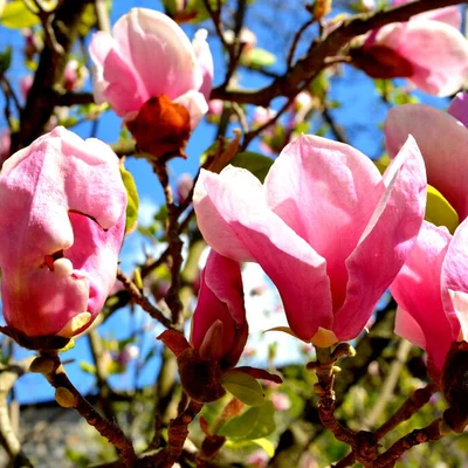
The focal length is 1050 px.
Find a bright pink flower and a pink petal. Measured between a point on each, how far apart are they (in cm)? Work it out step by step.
Bright pink flower: at (318, 229), depth ≈ 39.7 cm
Pink petal: at (55, 226), depth ≈ 39.0 cm
Difference across the image ≈ 9.8 cm
Depth difference = 39.7 - 39.0 = 0.7 cm
Straight-line distance = √(difference across the image² + depth difference²) = √(9.8² + 0.7²) = 9.8 cm
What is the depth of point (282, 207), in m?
0.397
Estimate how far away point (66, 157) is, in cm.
39.6
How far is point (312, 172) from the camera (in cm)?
39.5
